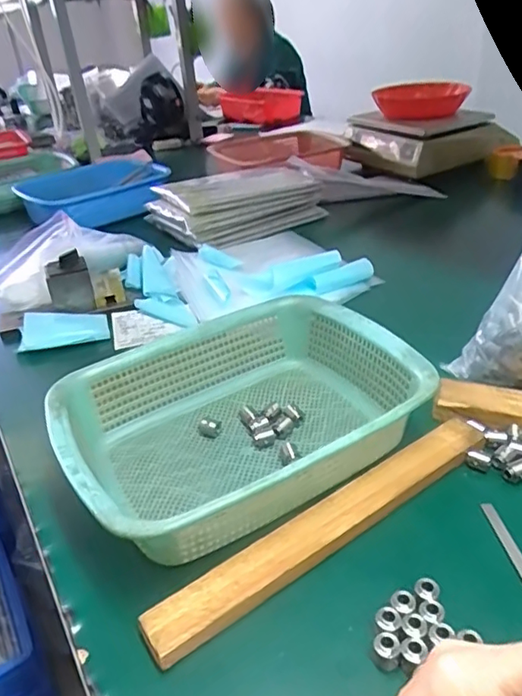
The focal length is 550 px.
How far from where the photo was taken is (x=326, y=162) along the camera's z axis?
3.742ft

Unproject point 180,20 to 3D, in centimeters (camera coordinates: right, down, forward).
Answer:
(-20.3, -82.4, 138.9)

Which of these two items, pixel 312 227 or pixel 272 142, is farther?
pixel 272 142

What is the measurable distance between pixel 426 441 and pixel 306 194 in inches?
23.42

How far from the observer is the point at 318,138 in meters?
1.250

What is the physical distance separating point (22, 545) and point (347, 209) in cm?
88.7

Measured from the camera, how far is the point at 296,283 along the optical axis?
2.372 feet

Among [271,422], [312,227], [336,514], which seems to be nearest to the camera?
[336,514]

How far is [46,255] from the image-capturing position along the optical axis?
0.746 metres

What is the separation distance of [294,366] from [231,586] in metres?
0.260

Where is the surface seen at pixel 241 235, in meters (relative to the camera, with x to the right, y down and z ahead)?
(-0.032, -0.188, 0.919)

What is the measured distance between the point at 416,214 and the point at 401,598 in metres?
0.890

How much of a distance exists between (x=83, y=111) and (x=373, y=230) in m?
1.051

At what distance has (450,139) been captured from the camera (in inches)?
40.82

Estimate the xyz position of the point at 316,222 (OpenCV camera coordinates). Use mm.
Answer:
(99, -225, 990)

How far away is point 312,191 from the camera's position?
0.958 meters

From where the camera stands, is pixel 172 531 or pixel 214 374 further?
pixel 214 374

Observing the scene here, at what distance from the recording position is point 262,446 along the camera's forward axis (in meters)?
0.498

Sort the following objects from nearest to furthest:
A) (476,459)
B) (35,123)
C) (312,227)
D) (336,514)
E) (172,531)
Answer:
(172,531) → (336,514) → (476,459) → (312,227) → (35,123)

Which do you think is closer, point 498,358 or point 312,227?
point 498,358

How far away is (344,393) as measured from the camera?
0.544 m

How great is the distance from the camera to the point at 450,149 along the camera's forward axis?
1.044 metres

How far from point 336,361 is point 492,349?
147 mm
